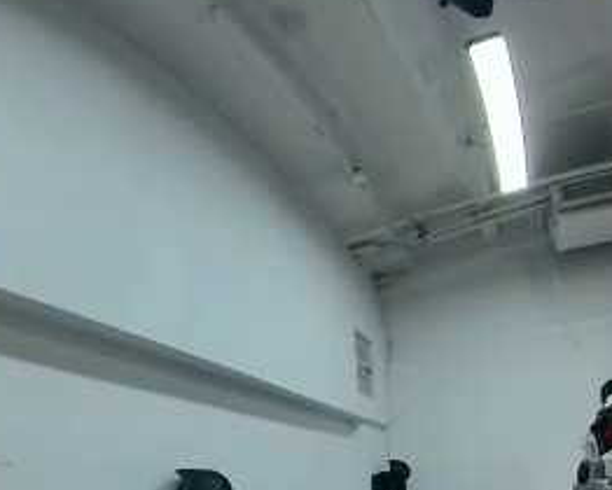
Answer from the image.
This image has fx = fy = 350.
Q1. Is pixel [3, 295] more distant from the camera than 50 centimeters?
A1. Yes.

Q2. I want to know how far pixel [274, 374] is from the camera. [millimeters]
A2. 1753

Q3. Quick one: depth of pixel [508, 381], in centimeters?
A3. 300.6

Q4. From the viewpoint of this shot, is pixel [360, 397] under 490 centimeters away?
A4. Yes.

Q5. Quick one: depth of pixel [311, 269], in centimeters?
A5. 264.6

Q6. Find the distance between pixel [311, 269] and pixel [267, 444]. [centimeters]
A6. 130.2

